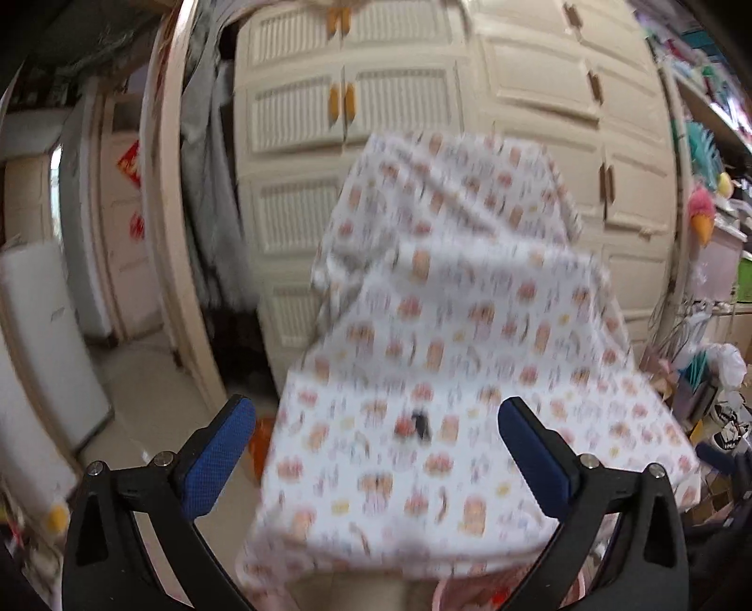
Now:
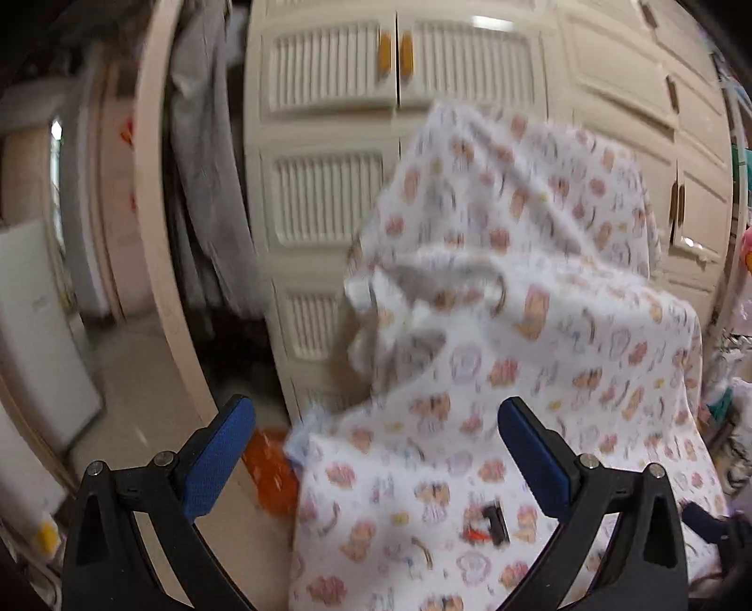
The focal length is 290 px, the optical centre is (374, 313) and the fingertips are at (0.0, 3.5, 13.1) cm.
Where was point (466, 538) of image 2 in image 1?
[397, 437]
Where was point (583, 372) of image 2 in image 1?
[473, 308]
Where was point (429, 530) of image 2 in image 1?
[369, 431]
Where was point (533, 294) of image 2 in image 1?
[418, 252]
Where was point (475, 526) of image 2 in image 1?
[405, 428]
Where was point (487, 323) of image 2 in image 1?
[389, 276]
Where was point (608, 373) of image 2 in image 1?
[502, 310]
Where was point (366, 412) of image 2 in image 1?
[321, 345]
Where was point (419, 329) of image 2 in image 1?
[351, 286]
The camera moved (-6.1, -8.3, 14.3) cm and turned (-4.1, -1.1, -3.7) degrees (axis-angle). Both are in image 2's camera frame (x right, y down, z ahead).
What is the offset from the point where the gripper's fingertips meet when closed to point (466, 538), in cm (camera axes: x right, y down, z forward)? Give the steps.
Match in image 1: (397, 437)
Lens distortion: too large to triangulate
Depth: about 20.1 cm
Right of the camera: about 8.7 cm
Down from the camera: about 21.3 cm
From the fingertips = (right, down, depth) - fingertips = (8.7, 21.3, 20.1) - (0.0, 3.5, 13.1) = (8.7, 17.8, 7.0) cm
Between the fingers? no
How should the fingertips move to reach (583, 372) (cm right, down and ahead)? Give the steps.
Match in image 1: (473, 308)
Lens distortion: too large to triangulate
Depth: about 22.4 cm
Right of the camera: about 20.4 cm
Down from the camera: about 5.7 cm
From the fingertips = (right, down, depth) - fingertips = (20.4, 5.7, 22.4) - (0.0, 3.5, 13.1) = (20.4, 2.2, 9.3) cm
Between the fingers? no
